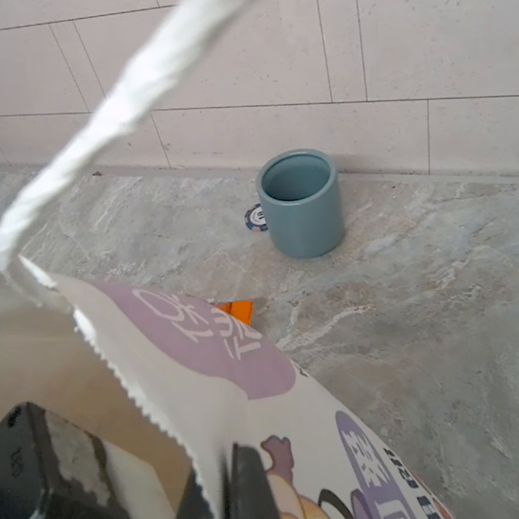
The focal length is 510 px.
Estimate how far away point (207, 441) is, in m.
0.090
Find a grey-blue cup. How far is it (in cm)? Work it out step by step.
Pixel: (296, 177)
Endpoints: (262, 209), (339, 198)
Size in pixels = √((339 − 262)² + (209 − 198)²) = 78 px
Physical size ≈ 7.1 cm
Distance = focal length × physical size ÷ size in pixels = 510 × 7.1 ÷ 78 = 46.4 cm
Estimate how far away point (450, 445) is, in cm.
35.4
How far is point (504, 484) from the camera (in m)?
0.329
